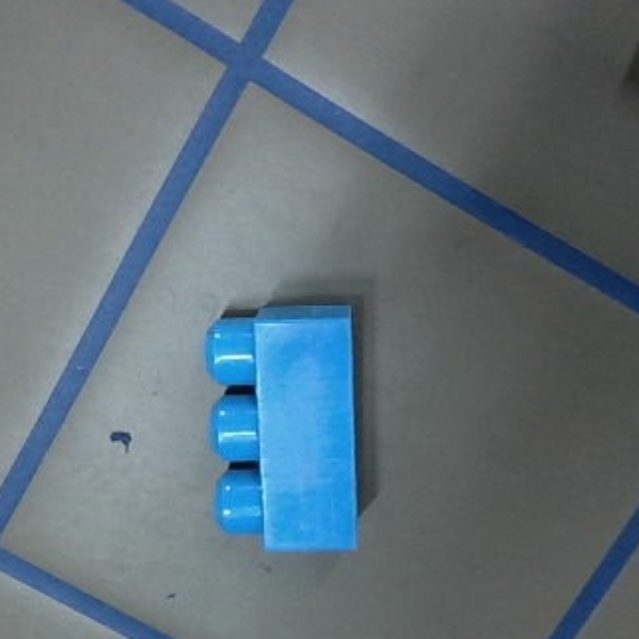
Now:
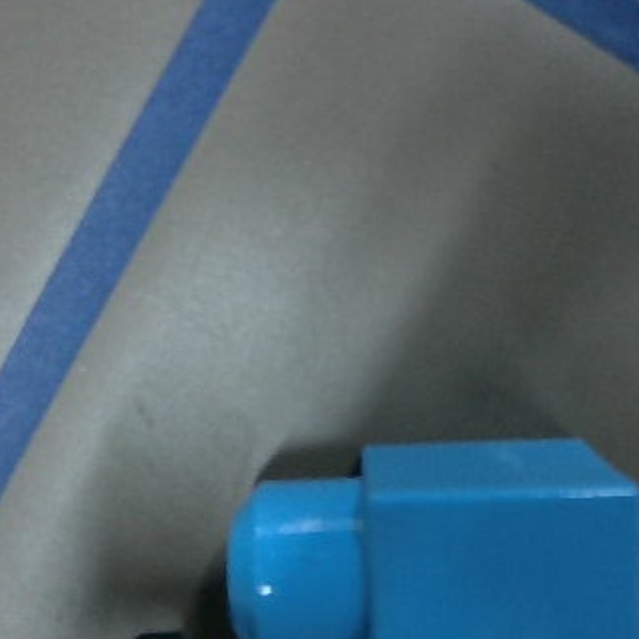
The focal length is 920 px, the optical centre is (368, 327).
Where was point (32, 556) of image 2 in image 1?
[128, 350]
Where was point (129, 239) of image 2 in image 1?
[165, 221]
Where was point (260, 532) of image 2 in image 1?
[216, 338]
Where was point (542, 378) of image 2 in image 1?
[335, 279]
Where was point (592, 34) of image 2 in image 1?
[352, 138]
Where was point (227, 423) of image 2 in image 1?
[206, 297]
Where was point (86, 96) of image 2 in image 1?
[147, 164]
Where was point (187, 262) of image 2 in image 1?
[189, 231]
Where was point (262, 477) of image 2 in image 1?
[221, 319]
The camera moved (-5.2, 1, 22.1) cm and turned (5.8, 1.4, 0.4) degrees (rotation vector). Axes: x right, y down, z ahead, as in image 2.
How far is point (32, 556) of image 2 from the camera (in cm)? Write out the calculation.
Match in image 1: (128, 350)
Lens distortion: small
Without the rotation = (128, 350) rotated by (-5.8, -1.4, -0.4) degrees = (102, 446)
Disparity in y = 446 - 556 = -110 px
Pixels from centre = 446 - 327 = 119 px
Depth = (focal length · move down - pixels from centre · move ahead) / disparity = (920 · 1 - 119 · 22.1) / (-110) = (920 - 2629.9) / (-110) = -1709.9 / (-110) = 15.5 cm
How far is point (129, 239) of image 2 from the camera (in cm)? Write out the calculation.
Match in image 1: (165, 221)
Lens distortion: small
Without the rotation = (165, 221) rotated by (-5.8, -1.4, -0.4) degrees = (142, 316)
Disparity in y = 316 - 239 = 77 px
Pixels from centre = 316 - 327 = -11 px
Depth = (focal length · move down - pixels from centre · move ahead) / disparity = (920 · 1 - (-11) · 22.1) / 77 = (920 - (-243.1)) / 77 = 1163.1 / 77 = 15.1 cm
